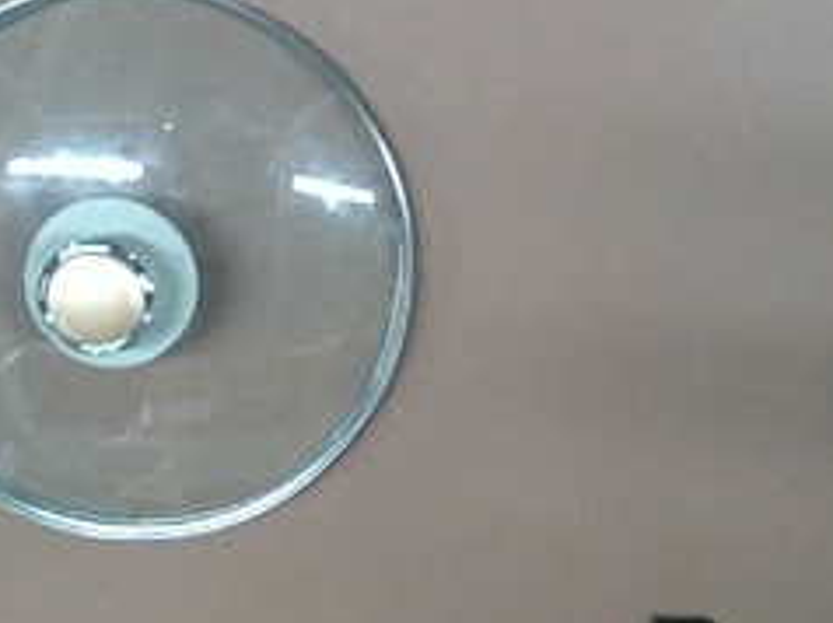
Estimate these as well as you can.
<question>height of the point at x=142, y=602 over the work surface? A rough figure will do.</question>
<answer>0 cm</answer>
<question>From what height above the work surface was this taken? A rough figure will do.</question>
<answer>56 cm</answer>
